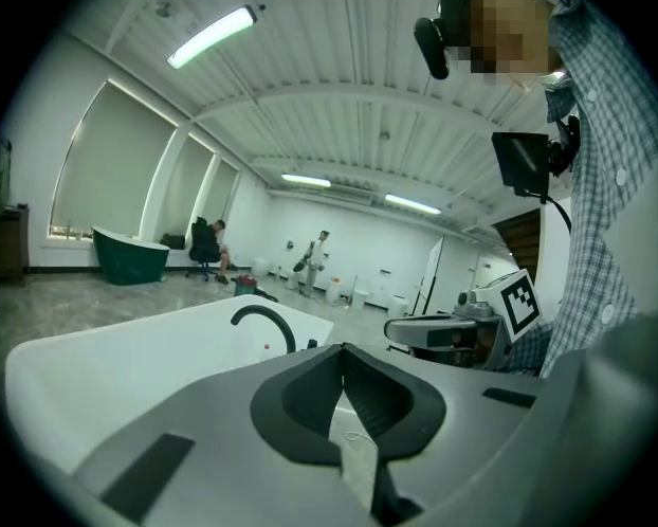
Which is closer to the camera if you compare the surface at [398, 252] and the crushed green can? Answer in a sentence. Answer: I can't spot any crushed green can.
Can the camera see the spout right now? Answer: Yes.
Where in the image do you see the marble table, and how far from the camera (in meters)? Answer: No marble table in view, so I can't say.
